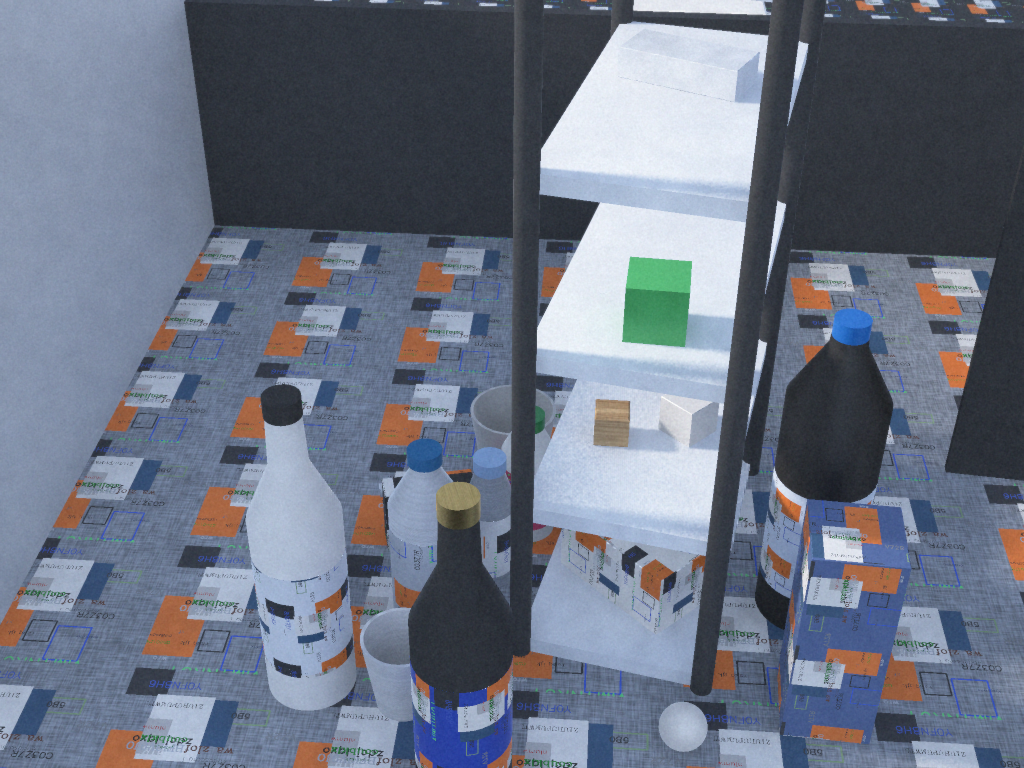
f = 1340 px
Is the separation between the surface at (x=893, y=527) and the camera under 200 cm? yes
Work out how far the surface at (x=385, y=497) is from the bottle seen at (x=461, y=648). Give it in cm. 34.6
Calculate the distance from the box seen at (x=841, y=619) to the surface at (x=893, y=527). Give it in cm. 8.2
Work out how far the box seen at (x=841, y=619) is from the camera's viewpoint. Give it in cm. 103.4
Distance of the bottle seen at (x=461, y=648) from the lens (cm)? 93.4
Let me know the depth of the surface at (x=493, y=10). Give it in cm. 164.0
